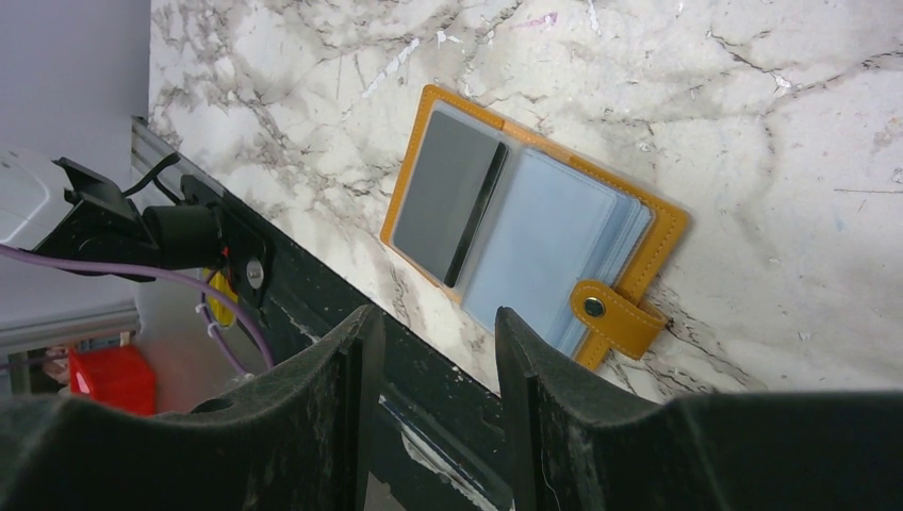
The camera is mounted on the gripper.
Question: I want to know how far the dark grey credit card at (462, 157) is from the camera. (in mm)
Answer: 244 mm.

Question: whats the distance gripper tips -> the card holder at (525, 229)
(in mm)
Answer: 86 mm.

